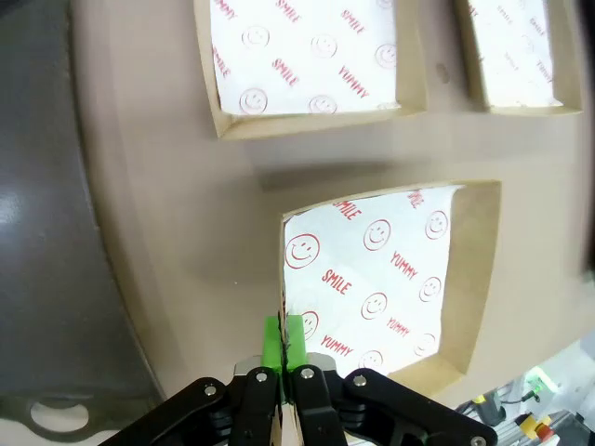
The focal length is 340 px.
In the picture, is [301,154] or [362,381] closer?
[362,381]

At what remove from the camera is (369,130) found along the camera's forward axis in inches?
8.89

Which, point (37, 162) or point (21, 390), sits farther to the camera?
point (21, 390)

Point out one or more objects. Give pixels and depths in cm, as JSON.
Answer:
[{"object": "empty box", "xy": [390, 280], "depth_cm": 17.5}]

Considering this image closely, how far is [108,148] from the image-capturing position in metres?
0.201

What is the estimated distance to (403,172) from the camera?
0.239 m

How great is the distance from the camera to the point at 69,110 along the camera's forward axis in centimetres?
18.0

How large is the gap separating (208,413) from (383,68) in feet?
0.724

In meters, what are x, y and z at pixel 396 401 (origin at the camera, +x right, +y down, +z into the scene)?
(0.029, 0.048, 0.082)

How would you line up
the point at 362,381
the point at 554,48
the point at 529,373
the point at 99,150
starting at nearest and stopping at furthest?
the point at 362,381 < the point at 99,150 < the point at 554,48 < the point at 529,373

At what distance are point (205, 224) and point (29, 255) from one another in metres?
0.146

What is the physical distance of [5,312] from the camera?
0.696 ft

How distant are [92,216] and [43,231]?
46 mm

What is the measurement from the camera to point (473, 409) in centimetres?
52.9

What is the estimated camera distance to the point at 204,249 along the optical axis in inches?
9.13

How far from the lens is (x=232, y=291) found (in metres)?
0.244

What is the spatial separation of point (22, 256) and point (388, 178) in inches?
11.32

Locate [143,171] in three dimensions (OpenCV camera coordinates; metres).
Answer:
(-0.099, -0.039, 0.210)
